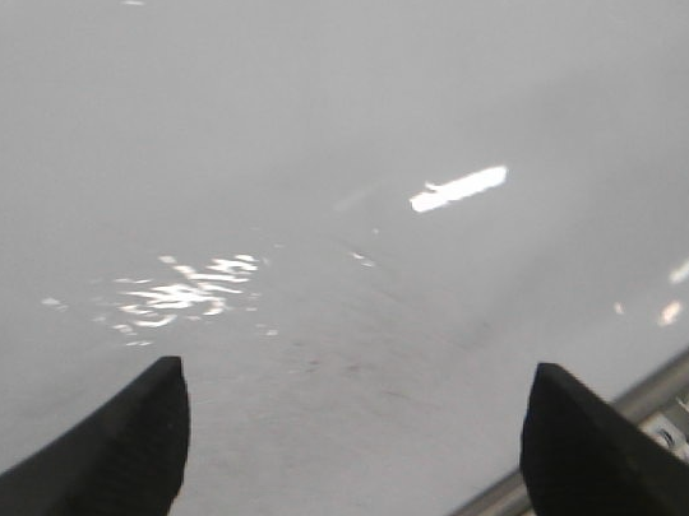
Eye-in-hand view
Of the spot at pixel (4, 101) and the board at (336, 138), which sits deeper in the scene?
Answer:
board at (336, 138)
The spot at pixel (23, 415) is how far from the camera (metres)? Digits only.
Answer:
0.216
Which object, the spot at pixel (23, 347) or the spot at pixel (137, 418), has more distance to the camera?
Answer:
spot at pixel (23, 347)
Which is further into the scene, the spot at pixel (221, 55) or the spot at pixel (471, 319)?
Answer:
spot at pixel (471, 319)
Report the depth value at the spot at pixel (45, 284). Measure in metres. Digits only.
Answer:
0.219
